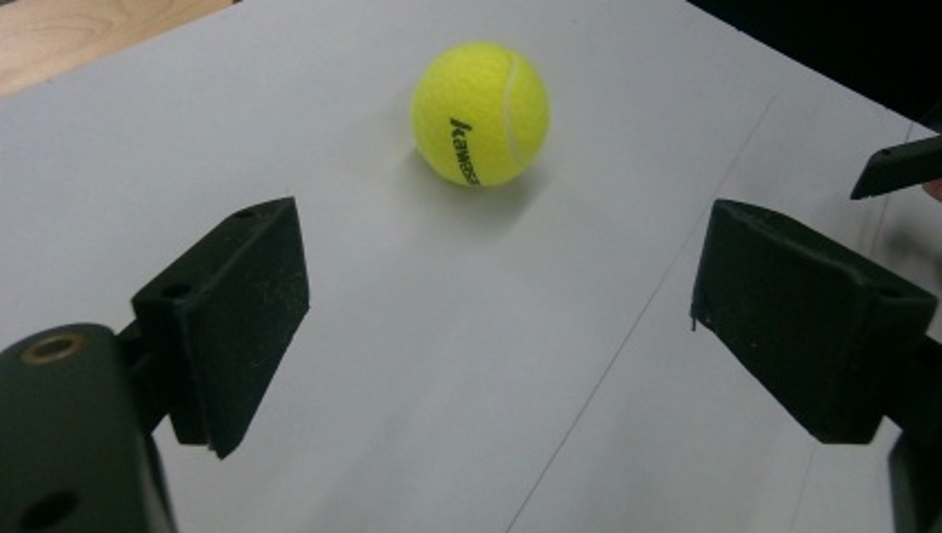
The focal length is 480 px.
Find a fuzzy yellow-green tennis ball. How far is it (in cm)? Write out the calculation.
Pixel: (478, 98)
Endpoints: (480, 43), (480, 185)
Size in pixels = 185 − 43 = 142 px
True size ≈ 6.2 cm
Depth = focal length × true size ÷ size in pixels = 480 × 6.2 ÷ 142 = 21.0 cm
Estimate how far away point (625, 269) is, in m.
0.245
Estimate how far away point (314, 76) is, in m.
0.275
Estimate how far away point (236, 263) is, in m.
0.075
